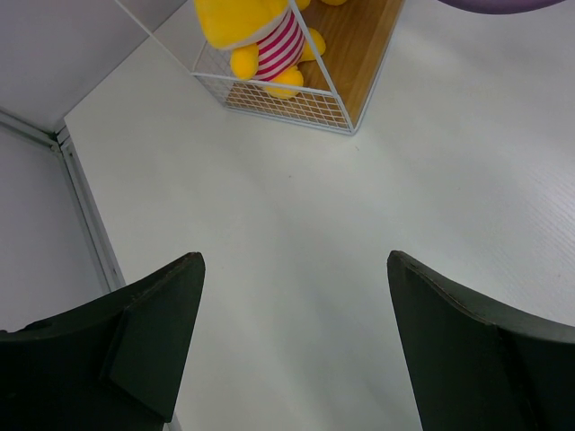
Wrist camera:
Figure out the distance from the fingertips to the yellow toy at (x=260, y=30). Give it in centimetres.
28.1
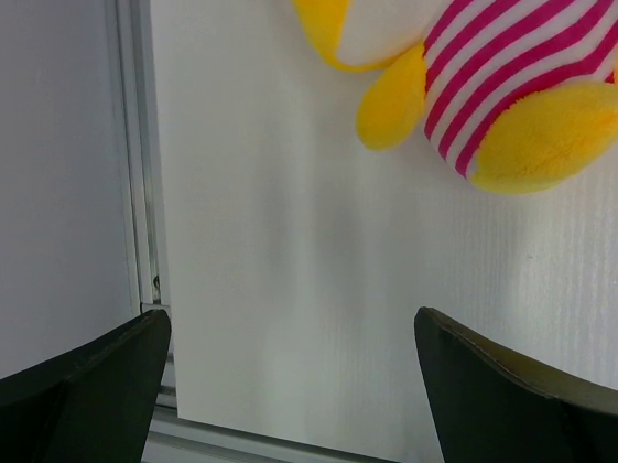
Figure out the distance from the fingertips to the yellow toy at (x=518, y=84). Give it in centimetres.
12.0
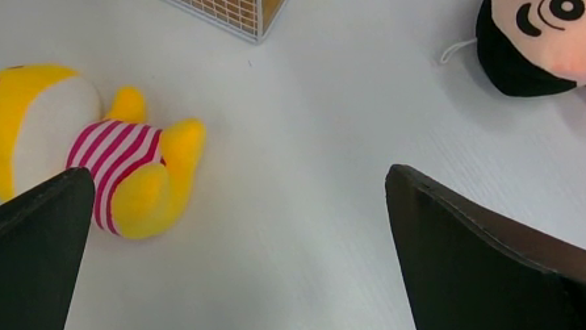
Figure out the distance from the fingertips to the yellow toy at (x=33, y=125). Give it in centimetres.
25.2
